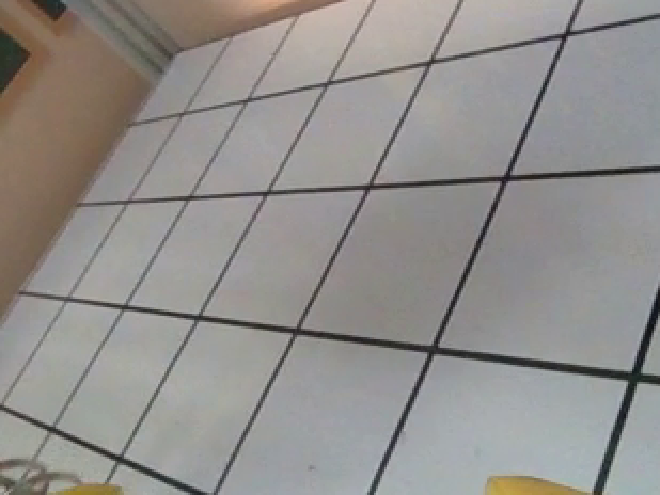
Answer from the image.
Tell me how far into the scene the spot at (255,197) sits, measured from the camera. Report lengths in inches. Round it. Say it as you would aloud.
Twenty-three inches
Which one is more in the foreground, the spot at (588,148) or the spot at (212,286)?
The spot at (588,148)
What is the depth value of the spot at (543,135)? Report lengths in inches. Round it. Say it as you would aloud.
Seventeen inches
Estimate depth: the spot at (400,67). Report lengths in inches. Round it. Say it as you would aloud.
Twenty-two inches
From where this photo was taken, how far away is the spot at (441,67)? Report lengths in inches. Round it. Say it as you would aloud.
Twenty-one inches
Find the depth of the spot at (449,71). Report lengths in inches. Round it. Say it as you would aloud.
Twenty-one inches
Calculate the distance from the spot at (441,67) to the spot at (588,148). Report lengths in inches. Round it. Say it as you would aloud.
Six inches
